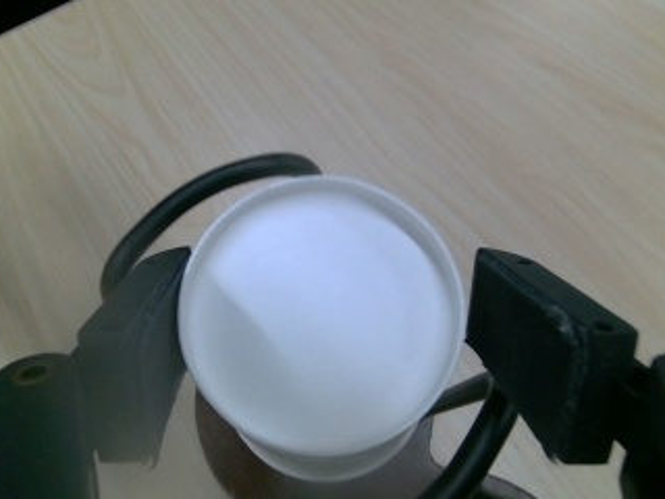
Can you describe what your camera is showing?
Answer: A round white object sits between two dark gripper fingers, above a pale wood-grain surface with a black cable and something dark brown underneath.
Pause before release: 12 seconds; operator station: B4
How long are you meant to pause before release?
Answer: 12 seconds.
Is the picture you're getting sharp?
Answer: No, it's rather soft and slightly blurry.
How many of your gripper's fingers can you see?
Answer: Two fingers.
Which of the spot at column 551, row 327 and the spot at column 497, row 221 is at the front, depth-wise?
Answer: the spot at column 551, row 327
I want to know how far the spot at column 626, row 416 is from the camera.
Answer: 2.8 in
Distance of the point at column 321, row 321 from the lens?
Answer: 3.7 in
